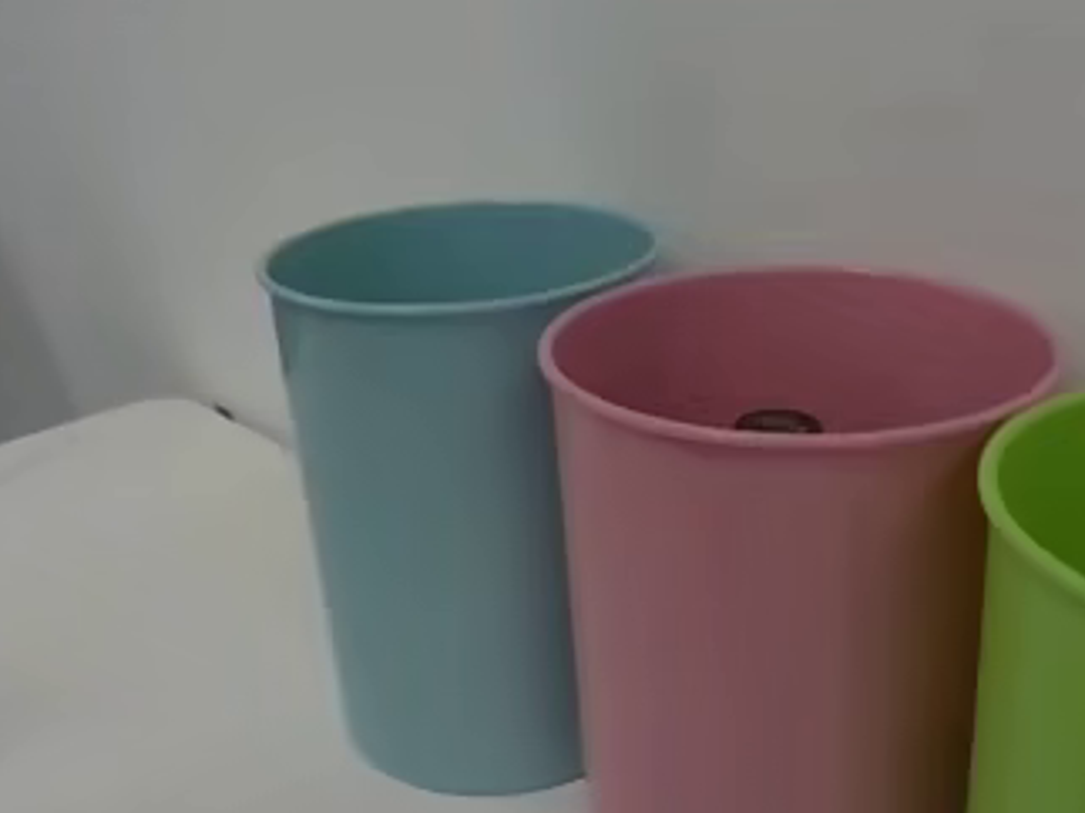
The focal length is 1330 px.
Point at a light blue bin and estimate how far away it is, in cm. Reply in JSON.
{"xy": [451, 502], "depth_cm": 50.2}
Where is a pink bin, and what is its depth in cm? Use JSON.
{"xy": [791, 670], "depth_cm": 38.9}
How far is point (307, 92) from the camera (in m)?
0.750
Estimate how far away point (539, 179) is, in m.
0.629
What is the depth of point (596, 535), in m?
0.411
